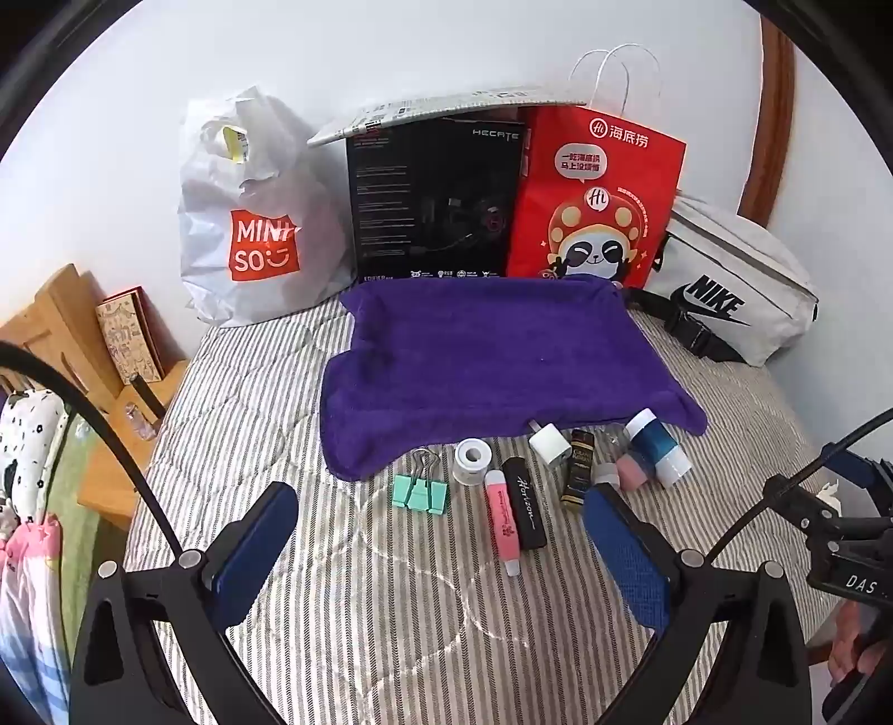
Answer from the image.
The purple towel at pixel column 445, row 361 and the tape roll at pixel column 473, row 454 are 12 centimetres apart.
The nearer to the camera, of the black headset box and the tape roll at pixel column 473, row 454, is the tape roll.
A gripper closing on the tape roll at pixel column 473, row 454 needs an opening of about 3 centimetres.
